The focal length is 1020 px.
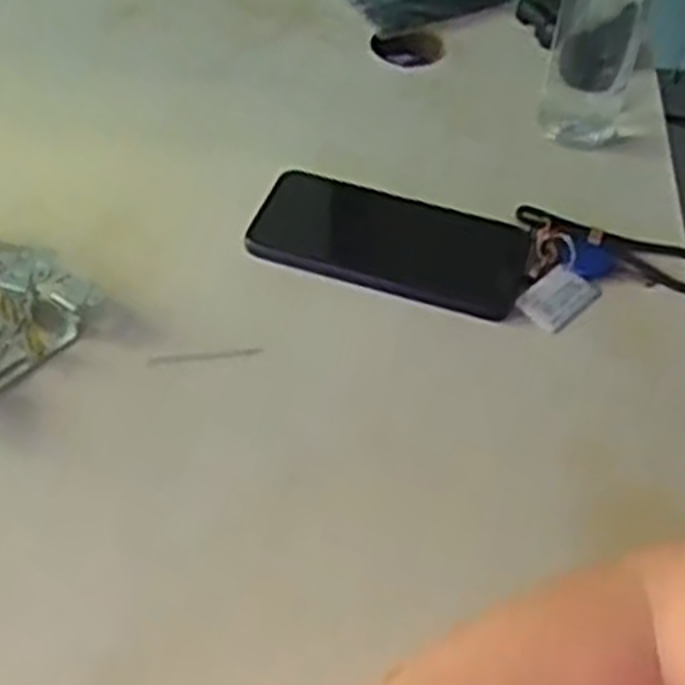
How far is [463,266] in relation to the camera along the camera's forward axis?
0.691 metres

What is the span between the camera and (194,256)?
0.642 meters

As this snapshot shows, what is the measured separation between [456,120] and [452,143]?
0.020 meters

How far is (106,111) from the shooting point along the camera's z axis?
0.713 m

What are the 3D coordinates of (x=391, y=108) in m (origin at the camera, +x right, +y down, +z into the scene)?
(0.037, -0.176, 0.765)

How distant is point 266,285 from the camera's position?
0.611 m

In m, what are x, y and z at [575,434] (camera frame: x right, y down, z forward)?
(0.124, 0.049, 0.545)

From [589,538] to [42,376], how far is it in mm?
302

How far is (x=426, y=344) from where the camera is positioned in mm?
580

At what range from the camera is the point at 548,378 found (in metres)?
0.574

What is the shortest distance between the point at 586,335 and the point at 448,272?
0.133 m

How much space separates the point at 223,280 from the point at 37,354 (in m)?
0.121

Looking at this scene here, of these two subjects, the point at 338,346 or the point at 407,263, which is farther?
the point at 407,263

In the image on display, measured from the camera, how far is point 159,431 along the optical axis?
534 millimetres

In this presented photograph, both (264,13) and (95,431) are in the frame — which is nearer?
(95,431)

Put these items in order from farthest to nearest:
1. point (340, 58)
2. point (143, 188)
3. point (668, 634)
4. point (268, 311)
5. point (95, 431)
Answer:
1. point (340, 58)
2. point (143, 188)
3. point (268, 311)
4. point (95, 431)
5. point (668, 634)

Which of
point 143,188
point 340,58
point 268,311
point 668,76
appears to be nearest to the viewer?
point 268,311

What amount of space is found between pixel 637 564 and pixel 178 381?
26.4cm

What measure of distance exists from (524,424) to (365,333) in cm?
10.2

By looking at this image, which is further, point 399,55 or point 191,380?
point 399,55

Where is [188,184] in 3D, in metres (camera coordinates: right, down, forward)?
(-0.100, -0.103, 0.666)

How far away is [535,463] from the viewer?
1.735ft

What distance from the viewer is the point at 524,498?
0.517 metres
